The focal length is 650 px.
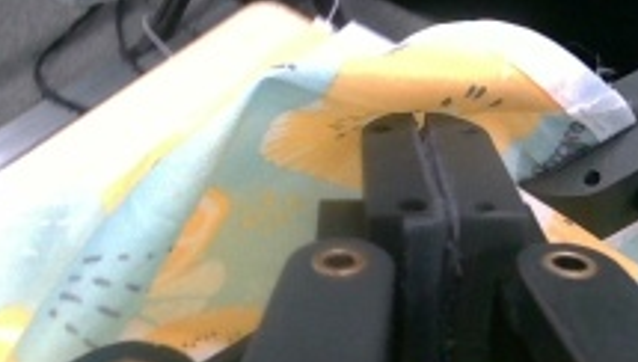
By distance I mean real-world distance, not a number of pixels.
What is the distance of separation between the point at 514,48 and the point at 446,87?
20 millimetres

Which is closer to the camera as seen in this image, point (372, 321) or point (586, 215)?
point (372, 321)

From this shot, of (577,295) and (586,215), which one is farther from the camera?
(586,215)

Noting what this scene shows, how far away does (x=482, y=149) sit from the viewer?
10.4 cm

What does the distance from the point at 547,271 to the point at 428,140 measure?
3.9 cm

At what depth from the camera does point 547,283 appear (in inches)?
2.83

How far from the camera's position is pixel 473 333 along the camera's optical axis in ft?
0.277

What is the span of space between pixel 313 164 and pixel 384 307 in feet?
0.150

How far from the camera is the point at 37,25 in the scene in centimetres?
152.0

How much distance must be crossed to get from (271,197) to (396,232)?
3.4cm

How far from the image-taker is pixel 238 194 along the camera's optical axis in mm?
111

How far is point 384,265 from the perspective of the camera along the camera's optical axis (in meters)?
0.078

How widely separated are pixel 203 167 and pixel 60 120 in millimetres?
1324

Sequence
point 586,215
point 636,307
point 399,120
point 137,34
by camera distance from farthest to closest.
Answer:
point 137,34
point 586,215
point 399,120
point 636,307

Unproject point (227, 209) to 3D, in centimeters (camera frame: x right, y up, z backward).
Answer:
(-1.5, -0.5, -11.1)

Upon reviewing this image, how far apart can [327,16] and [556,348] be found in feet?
5.351

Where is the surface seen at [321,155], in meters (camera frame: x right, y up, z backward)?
(0.001, 0.004, -0.112)

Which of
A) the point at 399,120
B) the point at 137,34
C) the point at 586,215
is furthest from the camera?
the point at 137,34

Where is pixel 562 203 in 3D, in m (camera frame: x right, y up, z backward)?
(0.053, -0.005, -0.135)

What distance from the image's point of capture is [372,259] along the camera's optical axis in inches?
3.12

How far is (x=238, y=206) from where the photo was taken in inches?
4.39

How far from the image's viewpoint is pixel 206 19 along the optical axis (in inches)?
63.55
